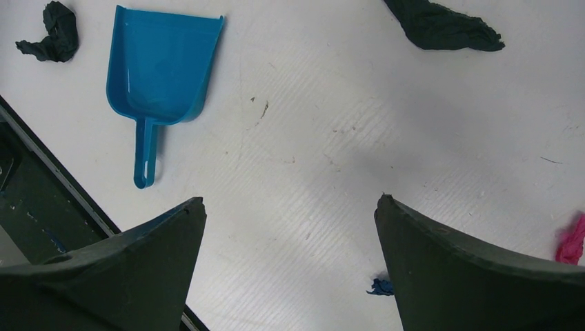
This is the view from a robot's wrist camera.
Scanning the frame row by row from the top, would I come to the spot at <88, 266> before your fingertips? No.
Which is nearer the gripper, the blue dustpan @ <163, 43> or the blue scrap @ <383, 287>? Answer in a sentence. The blue scrap is the nearer one.
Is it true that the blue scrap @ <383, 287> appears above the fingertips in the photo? No.
